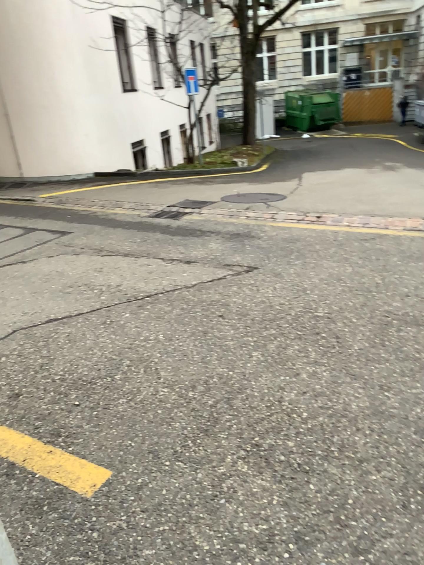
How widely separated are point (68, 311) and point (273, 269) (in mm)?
1766

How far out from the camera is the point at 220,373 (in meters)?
2.64

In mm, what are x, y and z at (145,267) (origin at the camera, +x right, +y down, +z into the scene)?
(-607, -86, 4340)

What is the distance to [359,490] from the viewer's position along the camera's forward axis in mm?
1823

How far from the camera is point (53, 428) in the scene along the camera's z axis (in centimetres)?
228

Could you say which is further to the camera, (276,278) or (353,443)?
(276,278)

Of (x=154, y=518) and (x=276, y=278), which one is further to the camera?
(x=276, y=278)

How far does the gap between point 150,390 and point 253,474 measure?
80 centimetres

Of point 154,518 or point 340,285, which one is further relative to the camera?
point 340,285

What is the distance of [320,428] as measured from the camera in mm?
2170

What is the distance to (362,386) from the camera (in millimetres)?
2453

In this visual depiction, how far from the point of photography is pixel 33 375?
2729 millimetres

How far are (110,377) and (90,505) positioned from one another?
90 centimetres

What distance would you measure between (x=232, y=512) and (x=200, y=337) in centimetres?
136

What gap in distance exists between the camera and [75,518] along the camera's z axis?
69.9 inches

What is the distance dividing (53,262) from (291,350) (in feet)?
8.95

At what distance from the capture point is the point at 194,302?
11.7 ft

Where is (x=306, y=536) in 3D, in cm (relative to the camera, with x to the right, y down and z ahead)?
(34, 92, 166)

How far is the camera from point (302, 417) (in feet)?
7.38

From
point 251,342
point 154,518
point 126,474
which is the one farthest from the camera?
point 251,342

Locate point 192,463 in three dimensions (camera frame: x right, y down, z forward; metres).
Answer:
(-0.08, 0.81, 2.01)

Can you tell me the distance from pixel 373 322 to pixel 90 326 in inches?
76.0

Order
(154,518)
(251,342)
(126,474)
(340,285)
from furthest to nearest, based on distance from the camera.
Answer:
(340,285) > (251,342) > (126,474) > (154,518)
